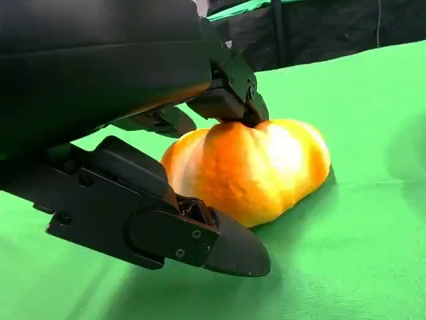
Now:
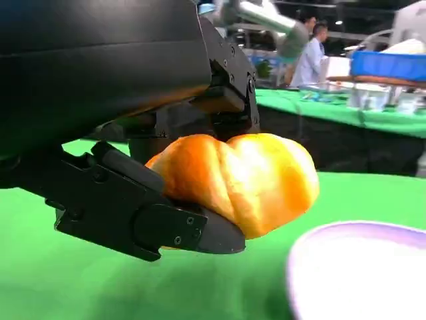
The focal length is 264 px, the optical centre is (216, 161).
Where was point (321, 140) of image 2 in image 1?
[412, 13]
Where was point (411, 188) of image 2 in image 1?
out of view
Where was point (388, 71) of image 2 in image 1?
out of view
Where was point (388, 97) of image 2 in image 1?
out of view
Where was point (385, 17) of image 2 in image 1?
out of view
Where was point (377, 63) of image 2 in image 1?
out of view
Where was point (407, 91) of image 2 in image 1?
out of view
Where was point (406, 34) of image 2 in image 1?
out of view
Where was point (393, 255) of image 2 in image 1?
out of view
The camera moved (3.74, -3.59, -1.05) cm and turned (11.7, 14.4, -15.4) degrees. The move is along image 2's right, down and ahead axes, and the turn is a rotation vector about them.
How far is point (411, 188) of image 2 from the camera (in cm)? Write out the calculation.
Same point in image 1: out of view, so can't triangulate
Estimated depth ≈ 42.1 cm
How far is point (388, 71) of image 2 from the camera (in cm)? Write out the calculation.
Same point in image 1: out of view, so can't triangulate
Estimated depth ≈ 82.6 cm
